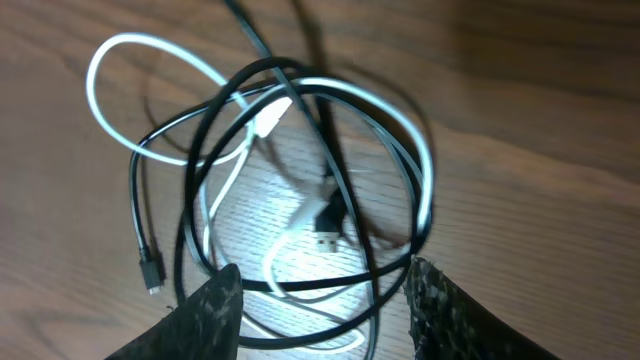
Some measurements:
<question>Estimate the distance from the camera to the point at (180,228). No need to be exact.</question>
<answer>21 cm.</answer>
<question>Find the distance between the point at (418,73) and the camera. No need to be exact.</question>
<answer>15 cm.</answer>
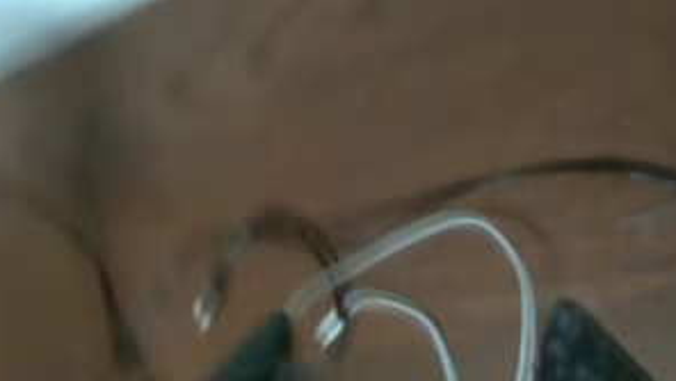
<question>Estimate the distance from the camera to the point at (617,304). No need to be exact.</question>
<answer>44 cm.</answer>
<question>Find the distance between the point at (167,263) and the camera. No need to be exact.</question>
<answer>64 cm.</answer>
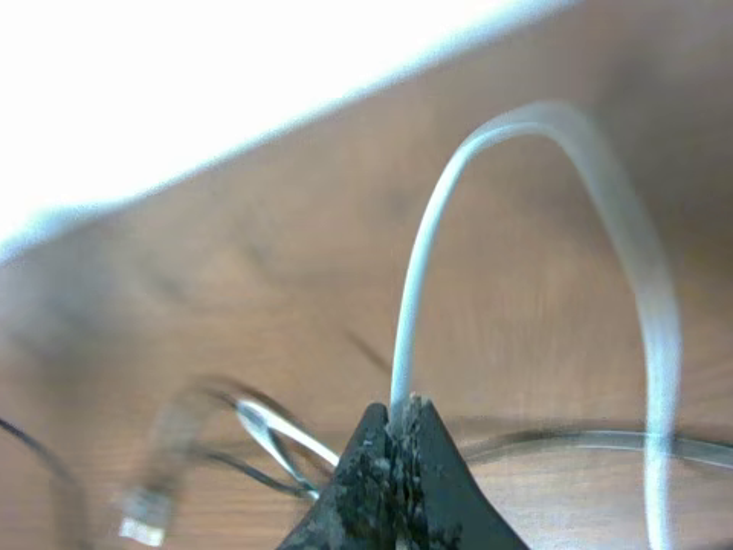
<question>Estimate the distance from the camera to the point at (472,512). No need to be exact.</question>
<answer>6 cm.</answer>
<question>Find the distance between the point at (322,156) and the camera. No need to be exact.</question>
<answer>35 cm.</answer>
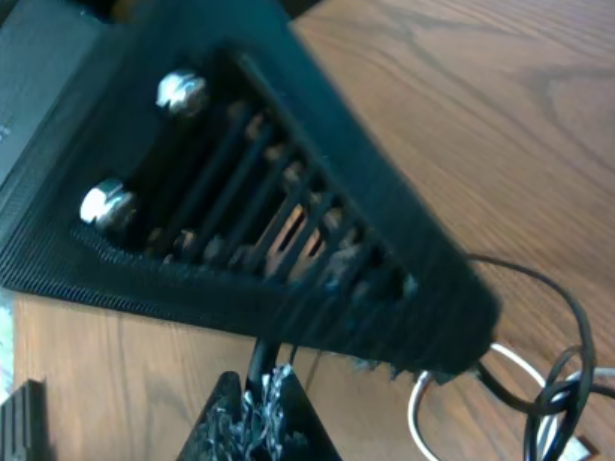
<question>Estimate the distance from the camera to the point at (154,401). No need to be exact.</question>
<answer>48 cm.</answer>
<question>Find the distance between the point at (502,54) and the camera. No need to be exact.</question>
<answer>49 cm.</answer>
